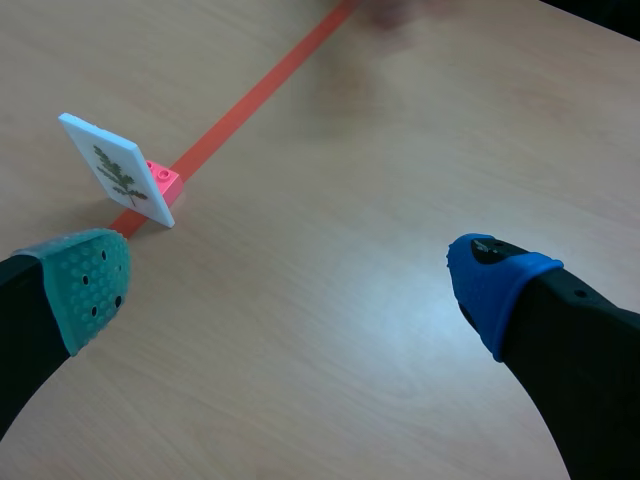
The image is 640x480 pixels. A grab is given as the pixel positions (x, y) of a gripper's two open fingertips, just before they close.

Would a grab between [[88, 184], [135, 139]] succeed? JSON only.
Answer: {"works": true}

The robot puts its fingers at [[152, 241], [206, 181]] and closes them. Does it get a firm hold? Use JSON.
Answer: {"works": false, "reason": "misses"}

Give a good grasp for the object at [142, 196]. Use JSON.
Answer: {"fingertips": [[85, 183], [143, 142]]}

